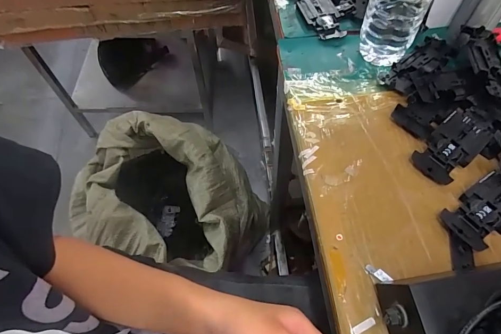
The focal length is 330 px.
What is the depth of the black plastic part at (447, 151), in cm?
35.4
